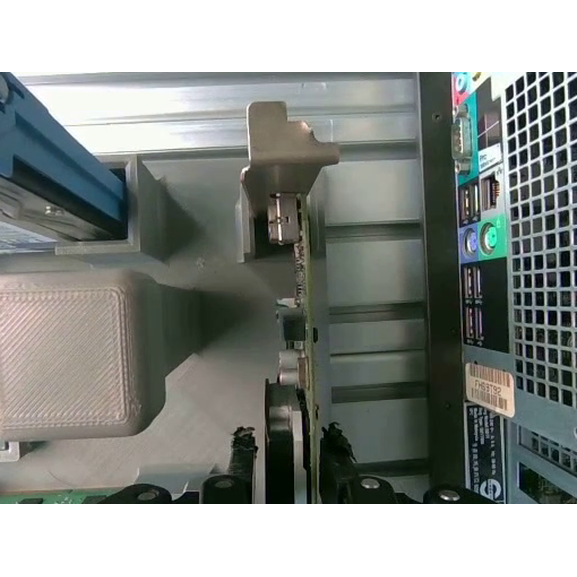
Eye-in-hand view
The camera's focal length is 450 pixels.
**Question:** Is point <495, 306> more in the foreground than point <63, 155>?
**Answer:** No

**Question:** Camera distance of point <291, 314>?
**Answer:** About 14.5 centimeters

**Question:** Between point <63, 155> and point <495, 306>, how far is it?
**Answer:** About 16.2 centimeters

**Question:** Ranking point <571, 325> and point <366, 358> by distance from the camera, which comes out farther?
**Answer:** Point <366, 358>

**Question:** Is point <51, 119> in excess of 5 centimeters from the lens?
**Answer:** Yes

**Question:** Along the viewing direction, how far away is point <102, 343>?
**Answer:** About 7.1 centimeters

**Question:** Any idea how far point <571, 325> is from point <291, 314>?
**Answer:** About 8.6 centimeters

